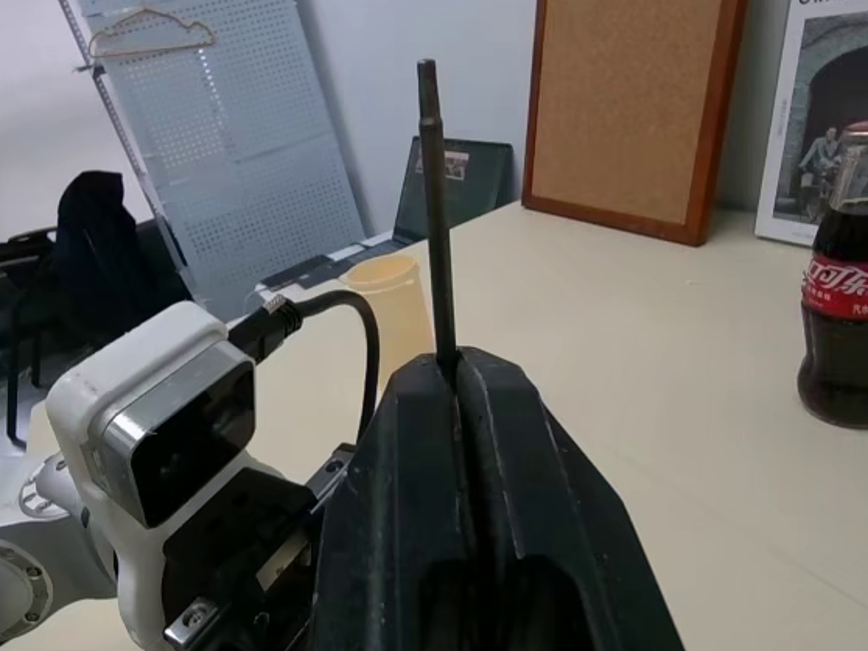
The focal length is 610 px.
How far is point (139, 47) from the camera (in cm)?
128.6
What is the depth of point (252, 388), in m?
0.167
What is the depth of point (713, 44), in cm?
56.5
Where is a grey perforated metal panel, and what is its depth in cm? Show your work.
Pixel: (206, 116)
Opposite edges: (128, 133), (316, 76)
Size in pixels = √((316 − 128)² + (133 − 76)²) = 196 px
Physical size ≈ 44.4 cm
Depth = focal length × physical size / size in pixels = 610 × 44.4 / 196 = 138.2 cm
